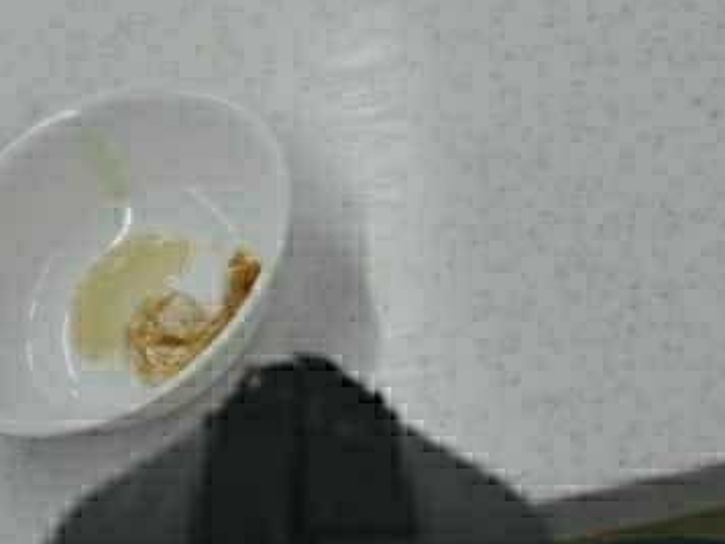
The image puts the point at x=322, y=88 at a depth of 48.7 cm.
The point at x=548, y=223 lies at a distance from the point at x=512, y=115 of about 4.8 cm.
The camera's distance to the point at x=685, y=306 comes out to 39.2 cm.
